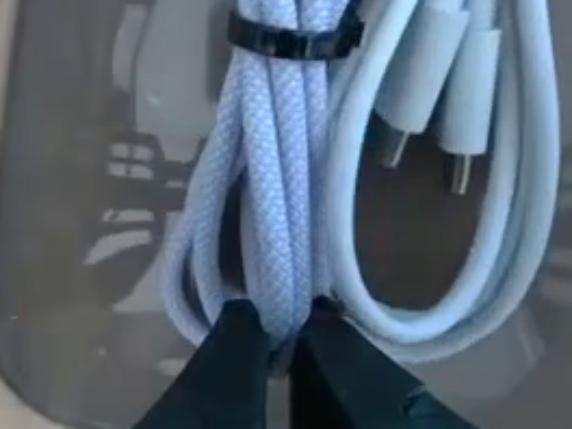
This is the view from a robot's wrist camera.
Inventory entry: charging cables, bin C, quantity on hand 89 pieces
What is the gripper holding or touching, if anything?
A braided cable
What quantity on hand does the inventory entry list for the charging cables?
89 pieces
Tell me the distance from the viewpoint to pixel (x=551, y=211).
About 4.3 in
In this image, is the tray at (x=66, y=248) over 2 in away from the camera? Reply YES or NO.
YES
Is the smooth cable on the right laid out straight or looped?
Looped
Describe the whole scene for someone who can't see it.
Two pale cables lie side by side in a shiny grey container with rounded corners. The left one is braided and bundled with a black tie, while the right one is smooth with two connector ends showing. Dark gripper fingers reach in from the bottom edge.
